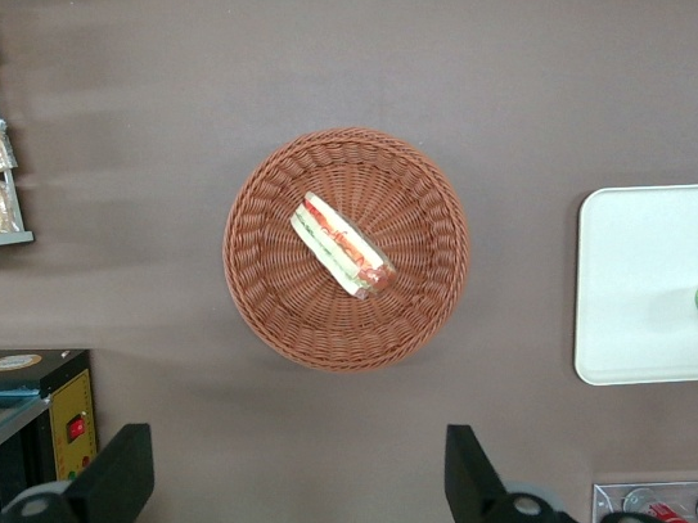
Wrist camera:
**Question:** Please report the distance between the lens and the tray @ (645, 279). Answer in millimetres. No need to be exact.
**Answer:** The picture puts the tray @ (645, 279) at a depth of 655 mm.

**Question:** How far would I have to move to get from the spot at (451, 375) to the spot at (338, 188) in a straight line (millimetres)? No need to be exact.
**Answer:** The 3D distance between the spot at (451, 375) and the spot at (338, 188) comes to 289 mm.

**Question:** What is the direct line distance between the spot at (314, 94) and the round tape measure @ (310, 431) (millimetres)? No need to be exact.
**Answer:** I can't tell, because I don't see any round tape measure.

